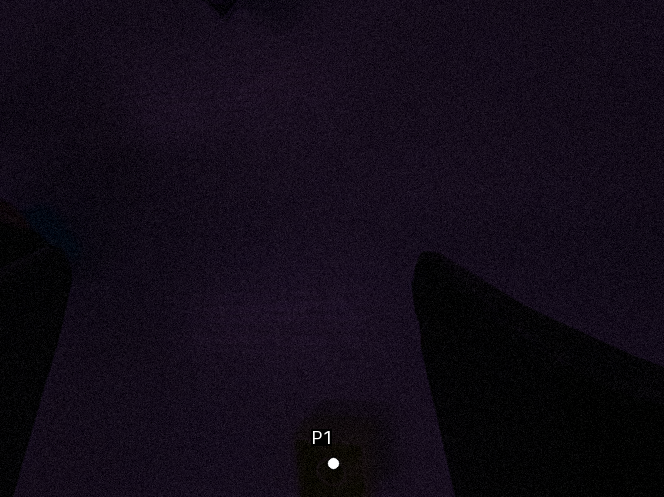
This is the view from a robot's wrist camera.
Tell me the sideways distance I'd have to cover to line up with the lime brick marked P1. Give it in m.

right 0.037 m

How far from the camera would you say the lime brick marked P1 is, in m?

0.276 m

